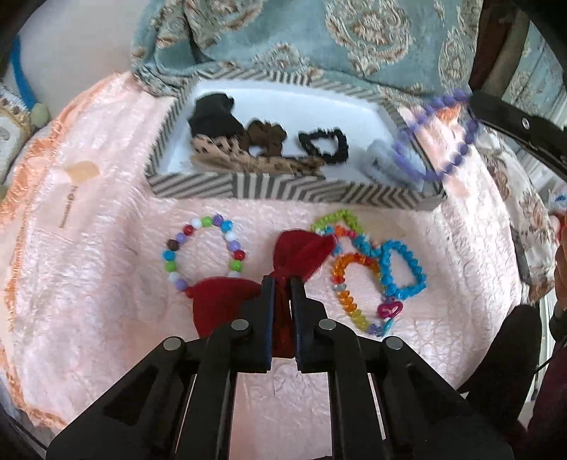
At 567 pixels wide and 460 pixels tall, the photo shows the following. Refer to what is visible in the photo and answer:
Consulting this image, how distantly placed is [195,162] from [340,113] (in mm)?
238

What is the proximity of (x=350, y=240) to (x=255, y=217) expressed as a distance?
0.09 metres

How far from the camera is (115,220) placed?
14.1 cm

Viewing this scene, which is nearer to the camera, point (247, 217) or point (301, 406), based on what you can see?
point (301, 406)

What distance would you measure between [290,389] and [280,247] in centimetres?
10.6

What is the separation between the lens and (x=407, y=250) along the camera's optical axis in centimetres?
20.0

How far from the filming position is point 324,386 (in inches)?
5.20

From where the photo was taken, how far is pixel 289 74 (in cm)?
27.6

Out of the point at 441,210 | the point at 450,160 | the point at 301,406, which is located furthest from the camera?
the point at 450,160

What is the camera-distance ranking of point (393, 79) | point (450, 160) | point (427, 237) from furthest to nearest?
point (393, 79), point (450, 160), point (427, 237)

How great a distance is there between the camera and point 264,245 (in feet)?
0.59

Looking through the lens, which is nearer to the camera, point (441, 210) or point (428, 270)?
point (428, 270)

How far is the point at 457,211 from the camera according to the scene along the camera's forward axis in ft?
0.76

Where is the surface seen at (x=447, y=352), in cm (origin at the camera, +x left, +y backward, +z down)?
(-17.1, -15.0, 12.4)

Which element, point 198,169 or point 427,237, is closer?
point 198,169

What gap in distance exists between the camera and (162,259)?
0.514 ft

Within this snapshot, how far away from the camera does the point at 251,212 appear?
193mm

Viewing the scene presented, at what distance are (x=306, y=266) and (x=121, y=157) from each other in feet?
0.83

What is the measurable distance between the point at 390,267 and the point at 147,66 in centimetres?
47.5

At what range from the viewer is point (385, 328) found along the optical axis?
15.5 centimetres

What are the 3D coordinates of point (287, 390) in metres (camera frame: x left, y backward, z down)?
(-0.005, -0.128, 0.115)

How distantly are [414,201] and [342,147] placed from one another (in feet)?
0.35

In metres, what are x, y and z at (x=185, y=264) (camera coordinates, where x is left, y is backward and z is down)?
(0.075, -0.160, 0.026)
